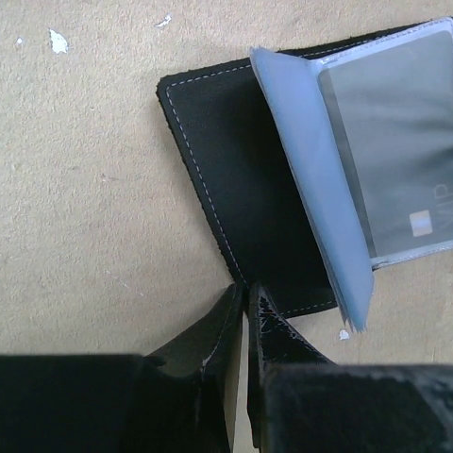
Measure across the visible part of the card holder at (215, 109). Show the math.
Physical span ≈ 10.6 cm
Edges: (199, 68), (299, 314)
Apparent span = √((299 − 199)² + (314 − 68)²) = 266 px
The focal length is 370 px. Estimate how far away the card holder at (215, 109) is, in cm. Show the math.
Depth = focal length × physical span / apparent span = 370 × 10.6 / 266 = 14.7 cm
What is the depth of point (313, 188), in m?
0.13
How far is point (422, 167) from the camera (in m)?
0.15
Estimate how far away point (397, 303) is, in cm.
18.7
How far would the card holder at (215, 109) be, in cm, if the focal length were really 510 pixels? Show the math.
Depth = focal length × physical span / apparent span = 510 × 10.6 / 266 = 20.3 cm
